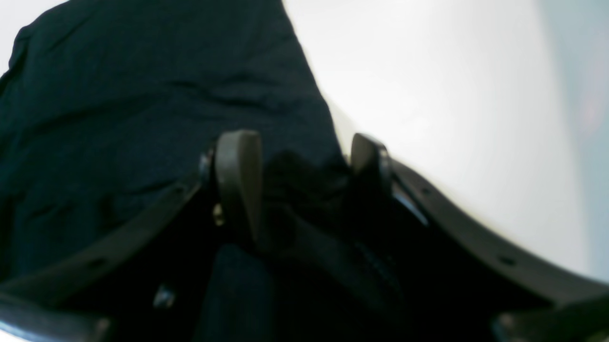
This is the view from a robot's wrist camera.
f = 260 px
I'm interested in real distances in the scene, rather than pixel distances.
What's the as-the-crow-flies distance from the spot at (436, 161) to the spot at (144, 242)?
Answer: 0.109m
Quick check: how far is the spot at (373, 102) from the spot at (483, 32)?
Answer: 0.063m
What's the depth to the spot at (144, 242)?
Answer: 0.061m
what's the real distance the spot at (565, 152) to the spot at (338, 45)
Answer: 0.110m
Need depth of the spot at (436, 161) from the camera.
Answer: 0.112m
Camera distance of the spot at (338, 45)?
Answer: 0.134m
From this vantage point, how far off is the spot at (373, 102)?
Answer: 0.123m
